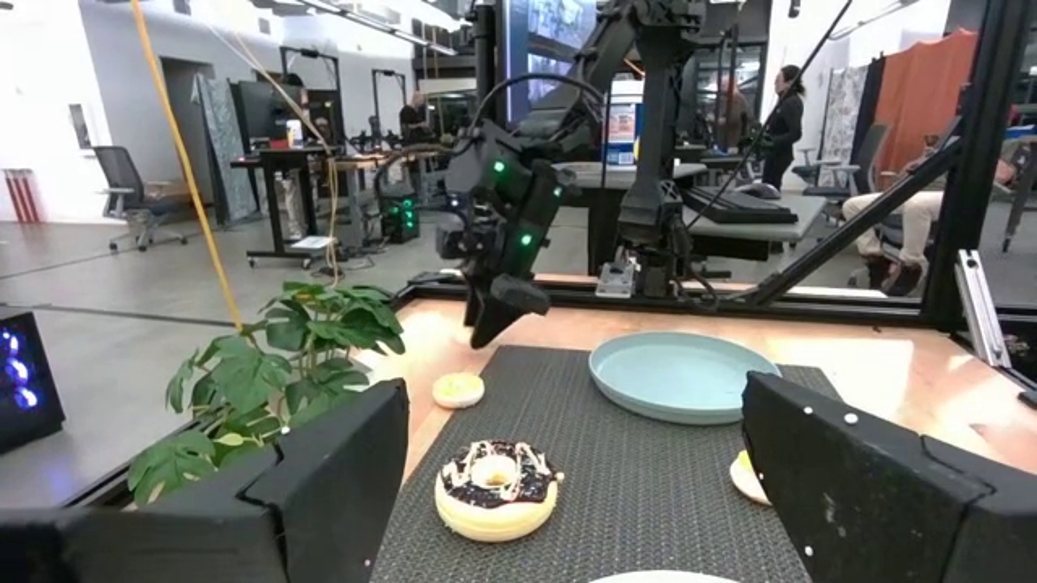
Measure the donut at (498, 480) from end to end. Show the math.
Actual size: about 8.2 cm
Endpoints: (435, 491), (558, 491)
Size in pixels = 558 - 435 = 123 px
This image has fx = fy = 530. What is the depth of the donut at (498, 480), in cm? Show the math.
Depth = focal length * actual size / size in pixels = 530 * 8.2 / 123 = 35.3 cm
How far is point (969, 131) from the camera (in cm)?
62.5
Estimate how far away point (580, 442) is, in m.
0.44
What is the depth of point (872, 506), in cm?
7.1
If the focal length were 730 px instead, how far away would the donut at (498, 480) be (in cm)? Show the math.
Depth = focal length * actual size / size in pixels = 730 * 8.2 / 123 = 48.7 cm
